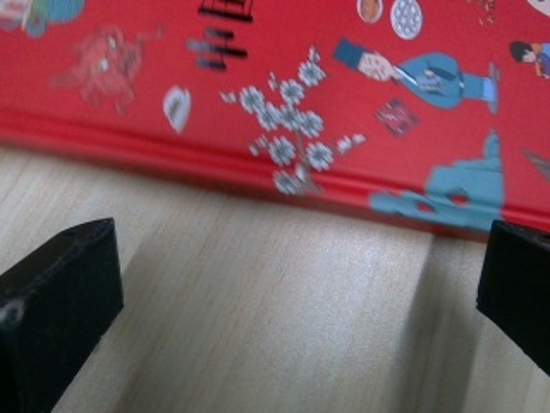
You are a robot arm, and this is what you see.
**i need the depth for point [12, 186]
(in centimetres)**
Approx. 10.2cm

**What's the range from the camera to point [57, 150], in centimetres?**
Approx. 9.9cm

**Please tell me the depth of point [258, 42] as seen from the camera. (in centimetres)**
Approx. 9.9cm

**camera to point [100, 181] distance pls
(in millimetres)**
Approx. 105mm

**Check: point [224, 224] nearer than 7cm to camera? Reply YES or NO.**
NO

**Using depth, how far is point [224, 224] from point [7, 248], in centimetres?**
Approx. 5.8cm

